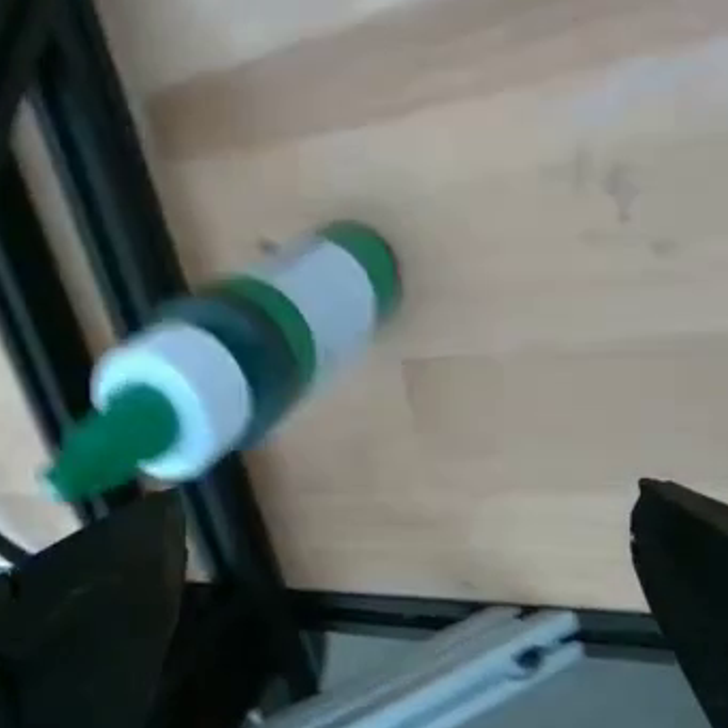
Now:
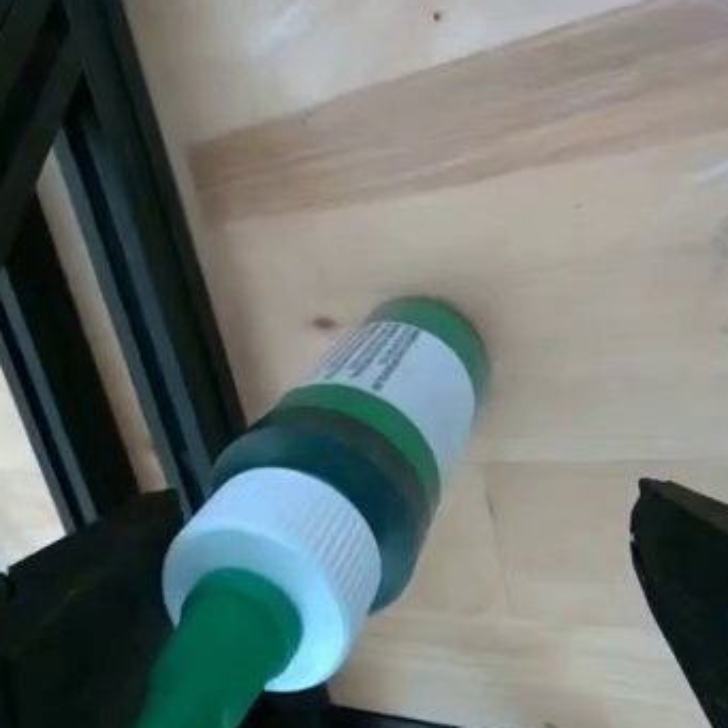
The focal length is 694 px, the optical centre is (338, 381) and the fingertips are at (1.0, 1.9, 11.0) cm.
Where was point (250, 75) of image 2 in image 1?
[198, 31]
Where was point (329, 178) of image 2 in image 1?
[268, 119]
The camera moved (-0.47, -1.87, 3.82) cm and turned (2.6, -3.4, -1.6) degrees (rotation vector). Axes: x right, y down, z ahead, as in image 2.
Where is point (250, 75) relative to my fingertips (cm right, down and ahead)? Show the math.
Match in image 1: (198, 31)
Lens distortion: small
With the camera's turn undone = (198, 31) rotated by (-2.6, 3.4, 1.6) degrees = (252, 70)
Disparity in y = 70 - 75 = -5 px, too small to triangulate
Estimated depth: about 17.9 cm
Right of the camera = (x - centre x) * depth / focal length = (250 - 338) * 17.9 / 694 = -2.3 cm
Down from the camera = (y - centre y) * depth / focal length = (75 - 381) * 17.9 / 694 = -7.9 cm
Offset = (right, down, depth) - fingertips = (-2.3, -7.9, 17.9) - (1.0, 1.9, 11.0) = (-3.3, -9.8, 6.9) cm
Would closing now pinch that exact spot? no
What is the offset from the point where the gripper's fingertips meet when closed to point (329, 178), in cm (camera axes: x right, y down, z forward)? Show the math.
Match in image 1: (268, 119)
Lens distortion: small
With the camera's turn undone = (268, 119) rotated by (-2.6, 3.4, 1.6) degrees = (317, 154)
Disparity in y = 154 - 178 = -24 px
Pixels from centre = 154 - 381 = -227 px
Depth = (focal length * move down - pixels from centre * move ahead) / disparity = (694 * (-1.87) - (-227) * 3.82) / (-24) = (-1297.78 - (-867.14)) / (-24) = -430.64 / (-24) = 17.9 cm
Right of the camera = (x - centre x) * depth / focal length = (329 - 338) * 17.9 / 694 = -0.2 cm
Down from the camera = (y - centre y) * depth / focal length = (178 - 381) * 17.9 / 694 = -5.2 cm
Offset = (right, down, depth) - fingertips = (-0.2, -5.2, 17.9) - (1.0, 1.9, 11.0) = (-1.2, -7.1, 6.9) cm
Would closing now pinch that exact spot? no
